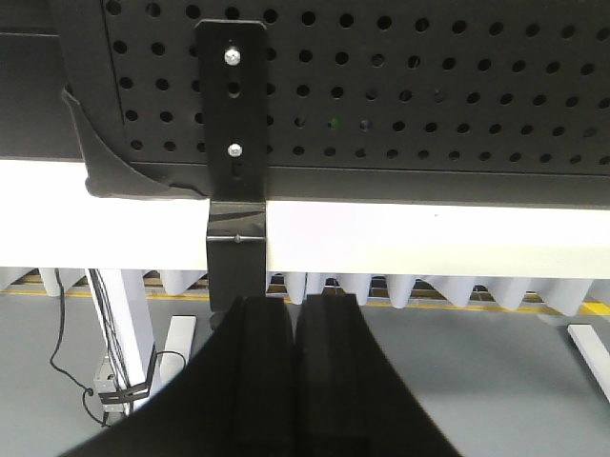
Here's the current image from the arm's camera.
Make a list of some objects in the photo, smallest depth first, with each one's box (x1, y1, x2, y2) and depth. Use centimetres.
1. black metal bracket: [195, 20, 268, 311], 21.2 cm
2. black perforated metal panel: [105, 0, 610, 174], 23.1 cm
3. white rectangular bar: [0, 161, 610, 279], 25.5 cm
4. white rectangular bar: [92, 269, 161, 409], 68.4 cm
5. black metal bracket: [98, 345, 157, 405], 79.5 cm
6. white rectangular bar: [160, 315, 196, 386], 117.7 cm
7. white rectangular bar: [568, 325, 610, 401], 119.0 cm

